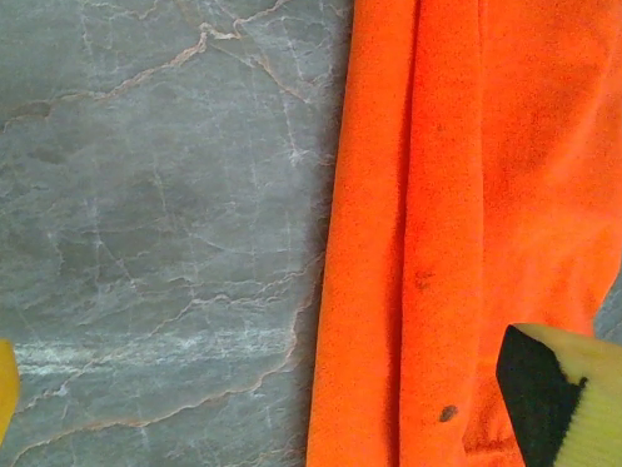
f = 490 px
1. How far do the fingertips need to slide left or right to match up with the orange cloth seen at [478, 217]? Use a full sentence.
The TCP must translate sideways to align with the orange cloth, by 8.2 cm right.
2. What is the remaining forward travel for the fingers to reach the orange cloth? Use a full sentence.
The remaining forward travel before the fingers are even with the orange cloth is 8.7 cm.
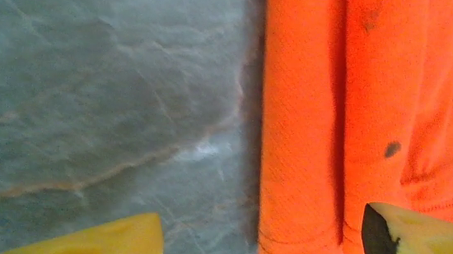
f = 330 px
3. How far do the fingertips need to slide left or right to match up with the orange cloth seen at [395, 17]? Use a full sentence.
The TCP must translate sideways to align with the orange cloth, by 4.7 cm right.
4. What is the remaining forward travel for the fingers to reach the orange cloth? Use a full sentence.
The remaining forward travel before the fingers are even with the orange cloth is 4.6 cm.
